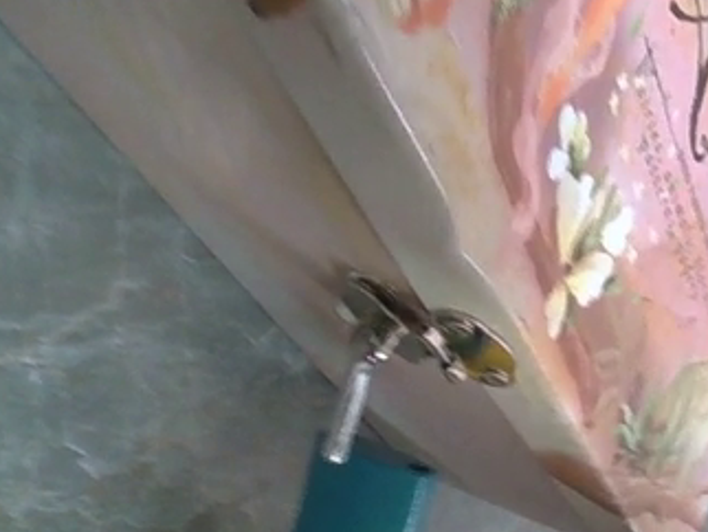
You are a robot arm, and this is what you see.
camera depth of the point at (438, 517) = 28.4 centimetres
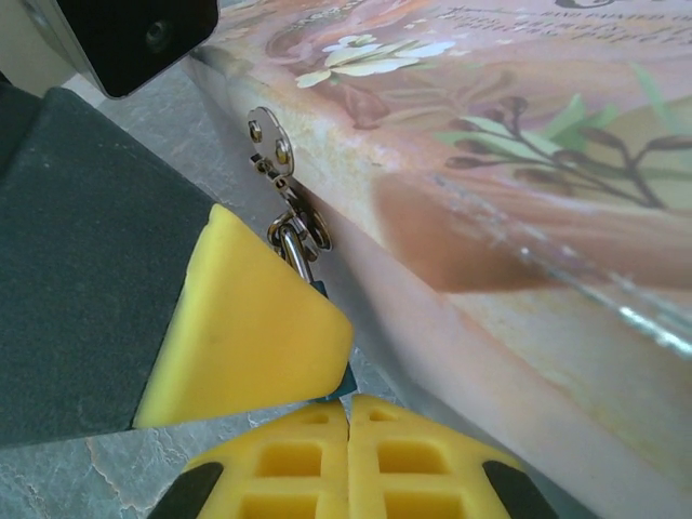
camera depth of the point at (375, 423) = 7.7 centimetres
